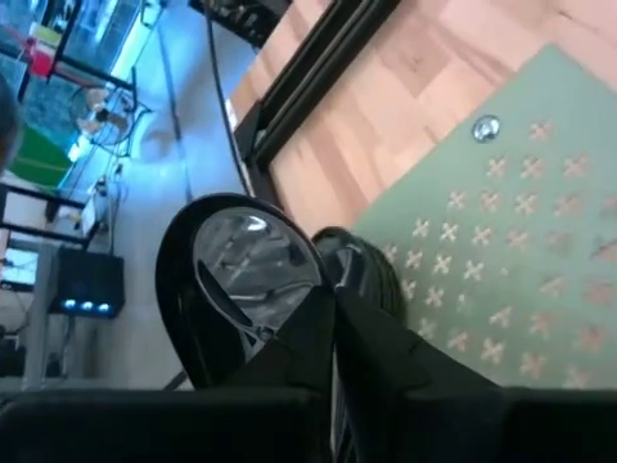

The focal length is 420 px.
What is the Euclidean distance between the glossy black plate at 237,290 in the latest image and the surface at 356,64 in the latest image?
0.38 m

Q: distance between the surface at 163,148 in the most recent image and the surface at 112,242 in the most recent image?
1.06 m

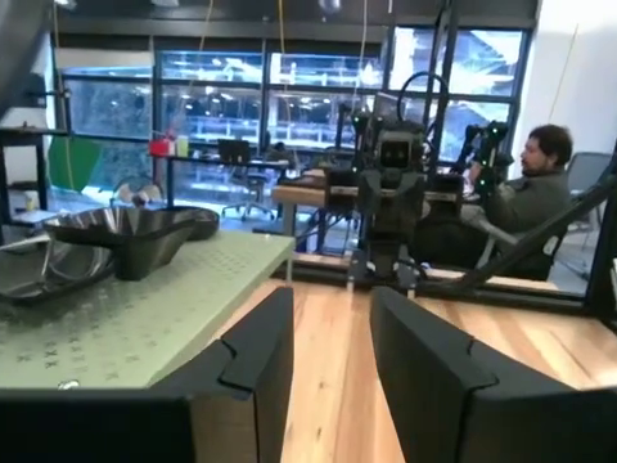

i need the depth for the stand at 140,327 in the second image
0.24 m

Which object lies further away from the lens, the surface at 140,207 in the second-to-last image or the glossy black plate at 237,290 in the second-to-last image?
the surface at 140,207 in the second-to-last image

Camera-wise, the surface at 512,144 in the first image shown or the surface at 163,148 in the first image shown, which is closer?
the surface at 512,144 in the first image shown

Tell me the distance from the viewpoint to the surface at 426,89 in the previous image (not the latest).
0.36 m

